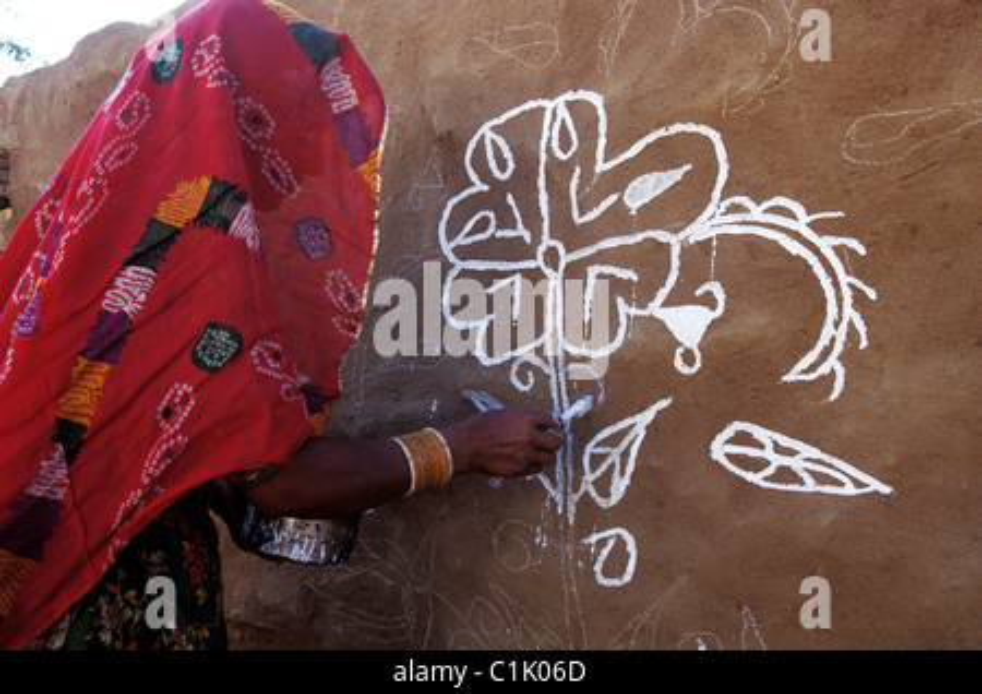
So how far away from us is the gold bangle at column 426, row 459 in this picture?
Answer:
127 centimeters.
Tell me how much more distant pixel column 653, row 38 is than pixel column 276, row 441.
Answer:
31 centimeters.
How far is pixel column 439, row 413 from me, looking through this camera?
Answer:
154 centimeters.
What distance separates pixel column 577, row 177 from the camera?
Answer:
147 centimeters.
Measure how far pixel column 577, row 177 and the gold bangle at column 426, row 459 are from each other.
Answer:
45 centimeters.
